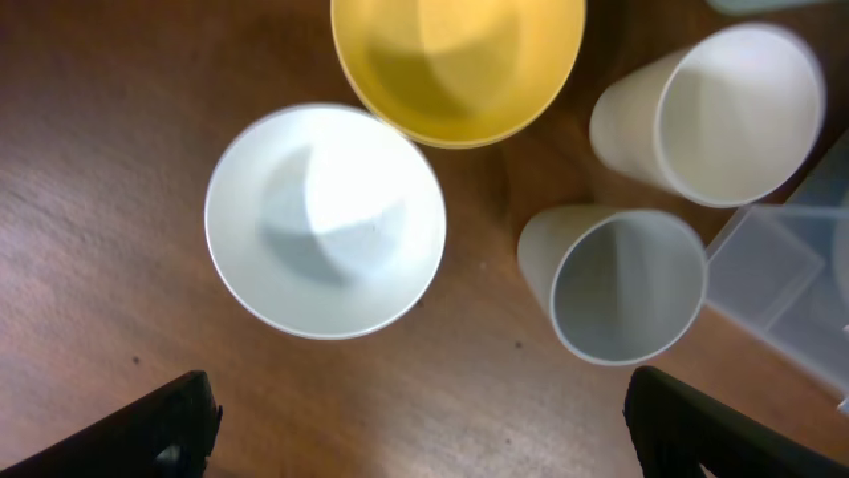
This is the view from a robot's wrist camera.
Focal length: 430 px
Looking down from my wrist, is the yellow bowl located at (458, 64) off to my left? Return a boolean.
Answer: false
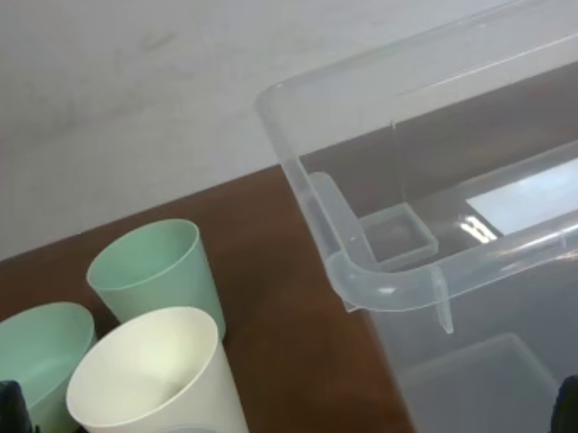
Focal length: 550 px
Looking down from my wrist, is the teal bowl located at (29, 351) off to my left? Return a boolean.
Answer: true
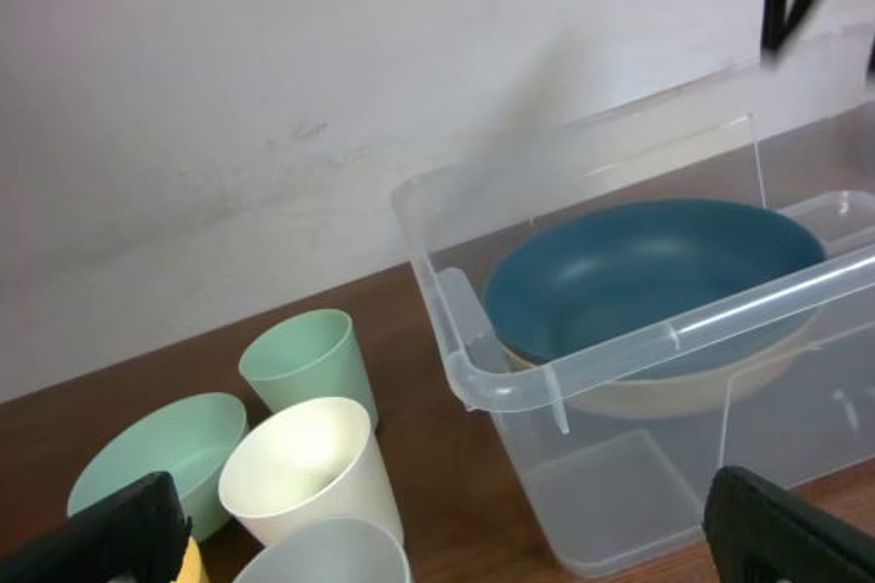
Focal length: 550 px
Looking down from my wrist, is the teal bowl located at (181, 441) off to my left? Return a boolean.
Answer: true
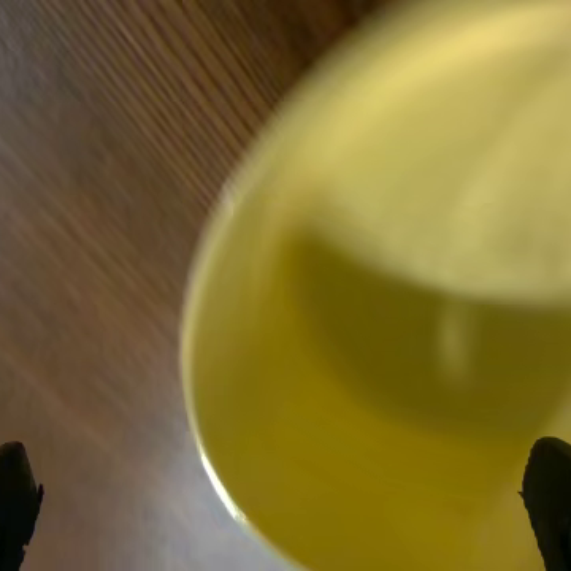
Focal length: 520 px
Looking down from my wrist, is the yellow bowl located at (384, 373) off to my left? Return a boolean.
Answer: false
